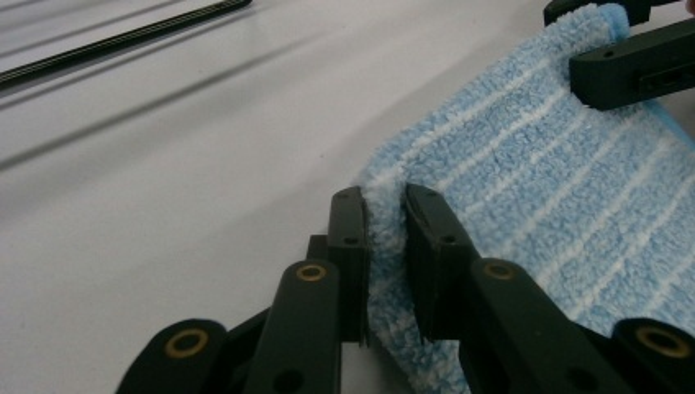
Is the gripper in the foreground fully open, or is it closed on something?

Closed on something

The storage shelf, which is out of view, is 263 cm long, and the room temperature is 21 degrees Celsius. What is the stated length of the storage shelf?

263 cm

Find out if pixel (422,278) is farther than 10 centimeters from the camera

nope

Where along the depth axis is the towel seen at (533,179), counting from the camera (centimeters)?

around 10 centimeters

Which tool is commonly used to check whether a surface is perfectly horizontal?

A spirit level

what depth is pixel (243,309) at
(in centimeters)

around 10 centimeters

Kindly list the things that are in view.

Black gripper, blue and white cloth, pale surface, dark thin bar, part of another black device

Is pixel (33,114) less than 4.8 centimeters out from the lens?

nope

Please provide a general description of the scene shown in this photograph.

A black robotic gripper in the foreground holds the edge of a light blue towel with white stripes above a pale, smooth surface. Part of another black device is visible near the towel at the upper right. A dark, thin bar and its shadow appear at the upper left.

